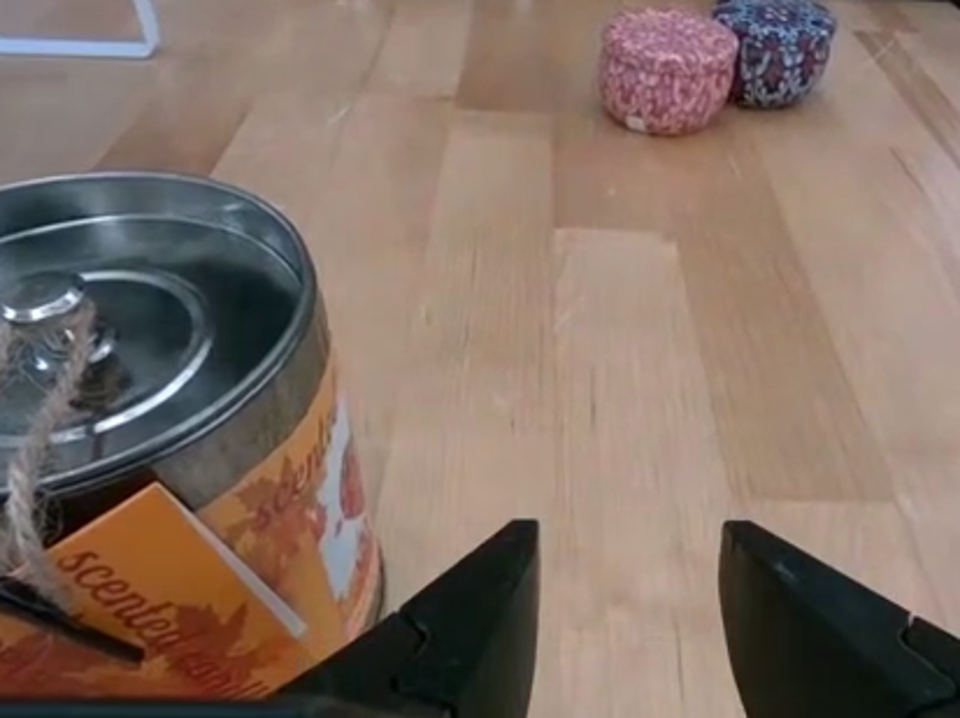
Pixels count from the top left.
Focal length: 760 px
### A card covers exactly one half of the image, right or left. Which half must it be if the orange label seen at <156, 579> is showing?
right

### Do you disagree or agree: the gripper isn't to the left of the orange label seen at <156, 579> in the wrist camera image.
agree

